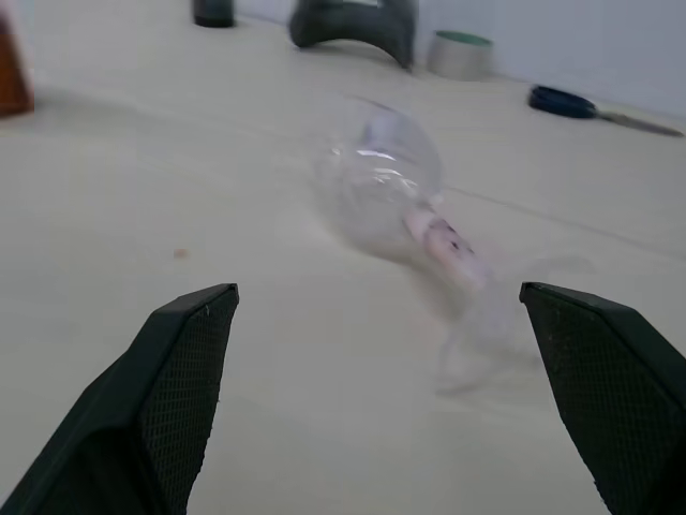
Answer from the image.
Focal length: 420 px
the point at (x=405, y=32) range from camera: 562 millimetres
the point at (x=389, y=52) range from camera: 582 millimetres
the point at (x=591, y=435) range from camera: 76 millimetres
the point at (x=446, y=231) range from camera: 221 millimetres
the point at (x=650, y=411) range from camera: 62 millimetres
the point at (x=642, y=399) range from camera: 64 millimetres
